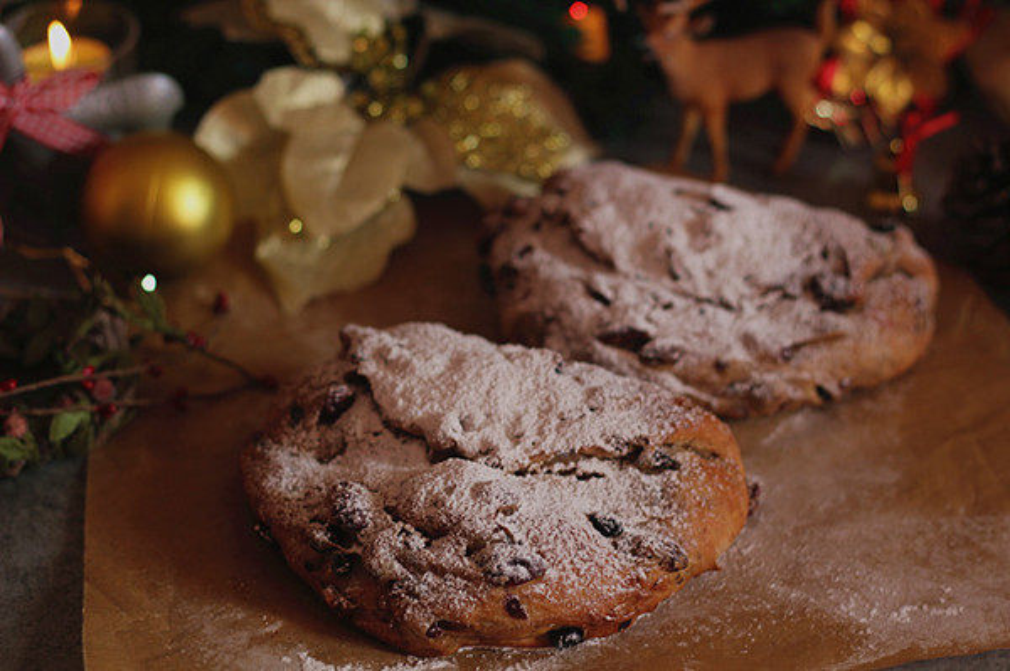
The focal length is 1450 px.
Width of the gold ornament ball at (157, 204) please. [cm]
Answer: 6.5 centimetres
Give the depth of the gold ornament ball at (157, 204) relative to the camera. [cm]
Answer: 62.0 centimetres
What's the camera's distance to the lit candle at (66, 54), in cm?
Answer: 63.3 centimetres
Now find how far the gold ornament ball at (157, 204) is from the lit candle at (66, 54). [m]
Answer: 0.080 metres
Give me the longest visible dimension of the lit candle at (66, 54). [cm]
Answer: 3.9 centimetres
